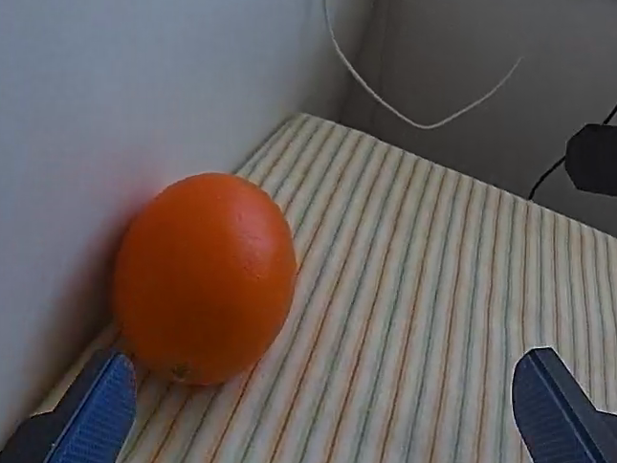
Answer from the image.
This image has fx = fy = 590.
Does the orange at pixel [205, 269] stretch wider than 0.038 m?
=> yep
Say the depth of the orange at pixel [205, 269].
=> Somewhere near 0.173 m.
